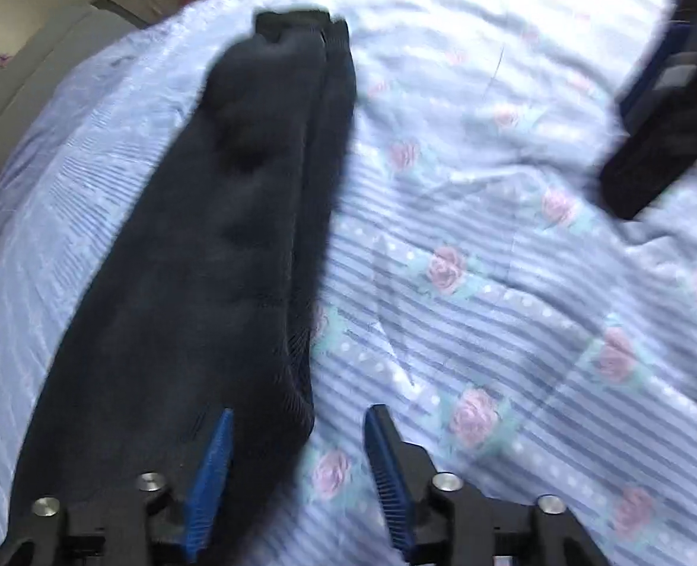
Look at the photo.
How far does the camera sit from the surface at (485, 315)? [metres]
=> 0.149m
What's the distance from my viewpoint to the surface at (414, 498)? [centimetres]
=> 7.1cm
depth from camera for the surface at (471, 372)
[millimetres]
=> 141mm
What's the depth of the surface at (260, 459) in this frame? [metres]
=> 0.131m
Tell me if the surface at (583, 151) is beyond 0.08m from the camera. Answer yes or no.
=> yes
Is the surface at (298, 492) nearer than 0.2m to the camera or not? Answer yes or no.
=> yes
